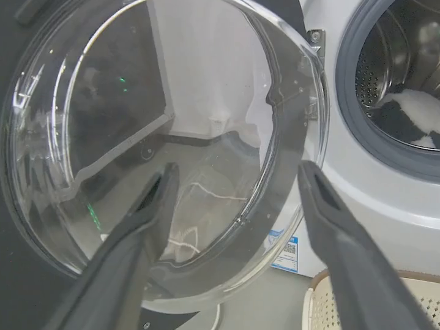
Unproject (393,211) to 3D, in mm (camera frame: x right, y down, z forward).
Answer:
(300, 82, 499)

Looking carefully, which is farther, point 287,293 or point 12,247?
point 287,293

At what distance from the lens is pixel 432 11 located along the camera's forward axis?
0.61 metres

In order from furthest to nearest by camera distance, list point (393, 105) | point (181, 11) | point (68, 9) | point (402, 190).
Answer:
1. point (393, 105)
2. point (402, 190)
3. point (181, 11)
4. point (68, 9)

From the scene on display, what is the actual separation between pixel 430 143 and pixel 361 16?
13.79 inches

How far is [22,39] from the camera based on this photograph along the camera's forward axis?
0.616 feet

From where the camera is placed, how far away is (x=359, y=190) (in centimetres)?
51.6

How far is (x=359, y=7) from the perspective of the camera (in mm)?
383

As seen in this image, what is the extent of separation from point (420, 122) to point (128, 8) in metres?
0.61

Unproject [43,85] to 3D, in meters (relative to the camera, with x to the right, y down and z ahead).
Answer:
(-0.118, -0.053, 0.204)

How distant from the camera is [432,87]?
683mm

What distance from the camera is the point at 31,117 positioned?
205 millimetres

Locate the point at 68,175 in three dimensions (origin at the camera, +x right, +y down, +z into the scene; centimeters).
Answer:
(-10.9, 0.7, 22.2)

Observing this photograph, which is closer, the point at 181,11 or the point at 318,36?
the point at 181,11

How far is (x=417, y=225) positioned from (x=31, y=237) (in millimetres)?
536

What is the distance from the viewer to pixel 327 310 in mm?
548

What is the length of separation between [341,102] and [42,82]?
15.69 inches

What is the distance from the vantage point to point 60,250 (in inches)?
9.28

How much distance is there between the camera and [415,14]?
628 mm

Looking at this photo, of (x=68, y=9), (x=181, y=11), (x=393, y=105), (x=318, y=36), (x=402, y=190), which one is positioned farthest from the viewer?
(x=393, y=105)

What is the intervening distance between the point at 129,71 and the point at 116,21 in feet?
0.12

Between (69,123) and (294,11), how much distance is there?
10.82 inches

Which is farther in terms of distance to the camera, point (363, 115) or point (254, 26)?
point (363, 115)
